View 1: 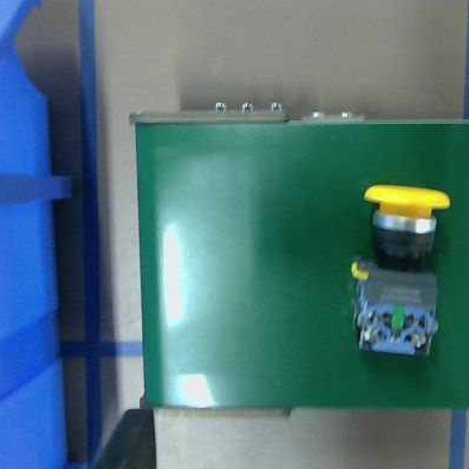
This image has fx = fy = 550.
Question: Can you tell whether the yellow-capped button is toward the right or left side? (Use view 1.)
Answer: right

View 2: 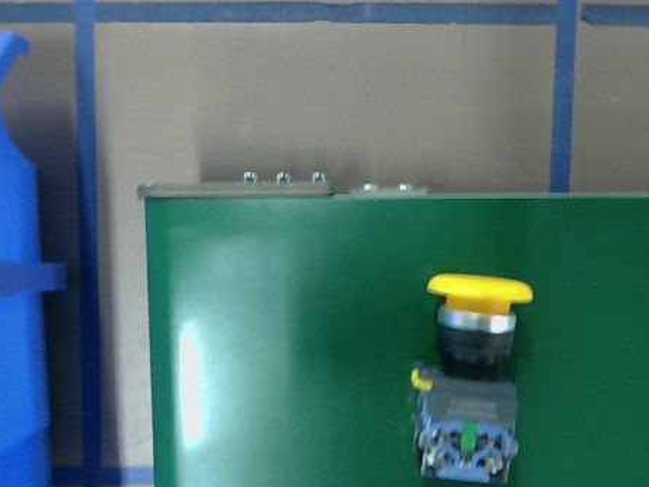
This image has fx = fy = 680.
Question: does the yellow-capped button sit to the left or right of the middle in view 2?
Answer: right

